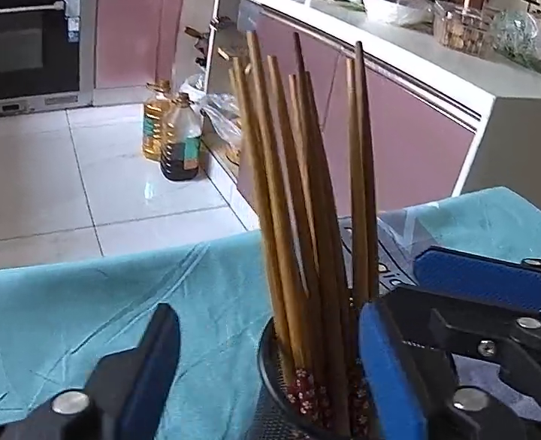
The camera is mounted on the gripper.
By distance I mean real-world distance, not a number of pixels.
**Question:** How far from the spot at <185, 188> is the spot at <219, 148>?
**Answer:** Straight line: 20 cm.

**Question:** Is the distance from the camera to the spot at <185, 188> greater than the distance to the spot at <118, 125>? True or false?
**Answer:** false

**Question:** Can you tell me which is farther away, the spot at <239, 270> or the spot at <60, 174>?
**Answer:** That's the spot at <60, 174>.

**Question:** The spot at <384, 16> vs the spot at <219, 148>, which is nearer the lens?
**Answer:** The spot at <384, 16> is nearer.

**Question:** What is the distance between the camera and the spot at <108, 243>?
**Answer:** Looks like 146 cm.

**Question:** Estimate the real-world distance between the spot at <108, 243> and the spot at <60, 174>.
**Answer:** Just about 48 cm.

